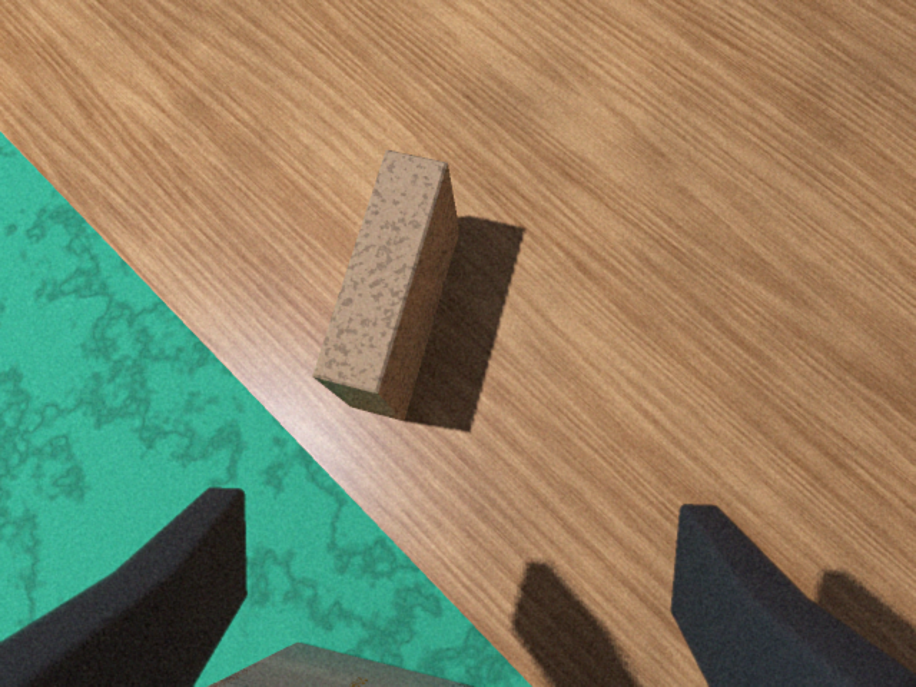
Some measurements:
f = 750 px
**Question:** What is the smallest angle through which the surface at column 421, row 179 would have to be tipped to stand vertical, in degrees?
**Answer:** 90

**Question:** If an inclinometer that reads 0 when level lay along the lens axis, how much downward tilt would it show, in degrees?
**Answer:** 75

